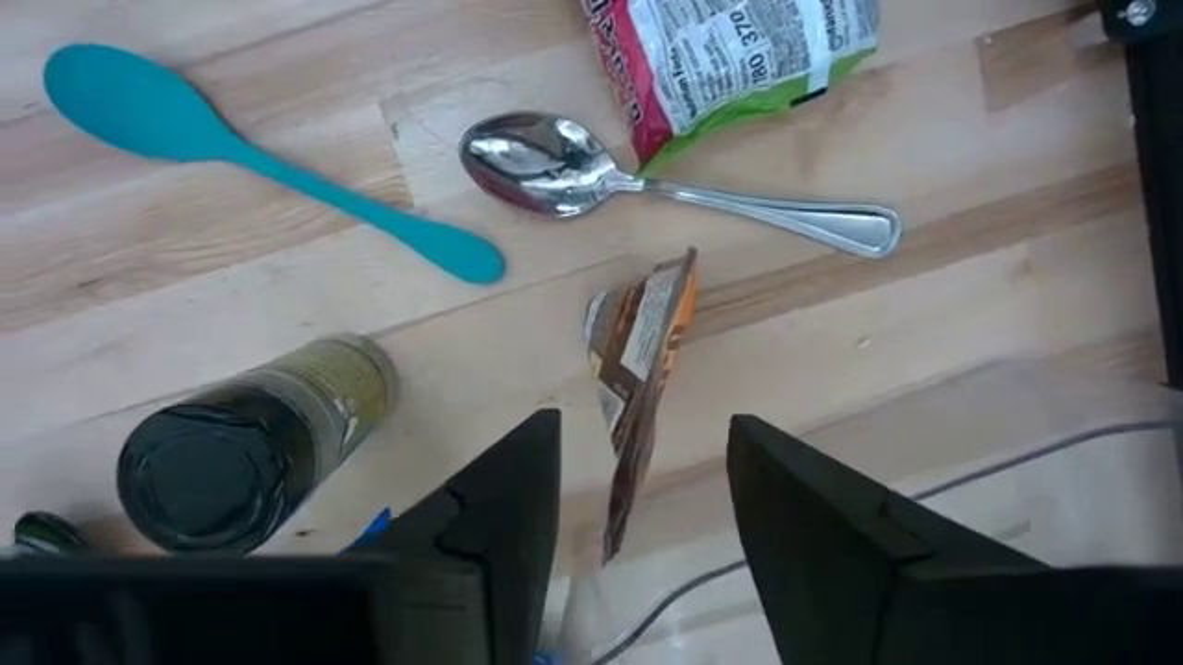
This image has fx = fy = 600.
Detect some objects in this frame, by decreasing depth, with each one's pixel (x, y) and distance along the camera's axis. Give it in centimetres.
teal spoon: [130, 102], 22.8 cm
silver metal spoon: [551, 165], 22.6 cm
brown snack wrapper: [633, 335], 20.9 cm
green pink snack bag: [681, 71], 20.3 cm
glass jar black lid: [206, 475], 15.6 cm

